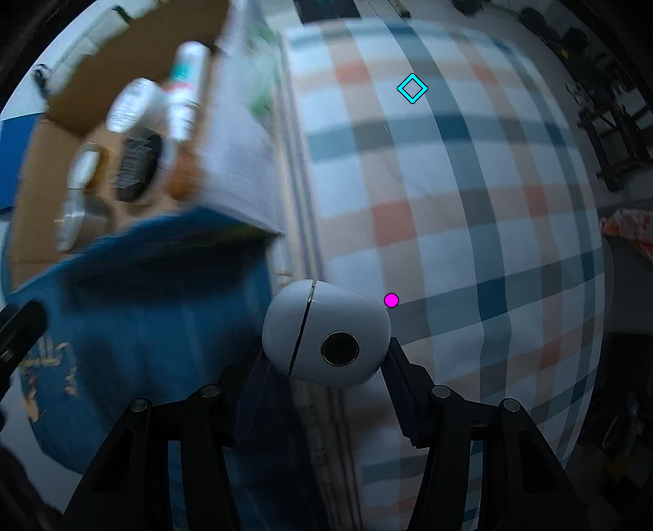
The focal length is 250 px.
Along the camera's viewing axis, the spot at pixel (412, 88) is 15.8 cm out.
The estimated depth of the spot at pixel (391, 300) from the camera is 16.3 cm.
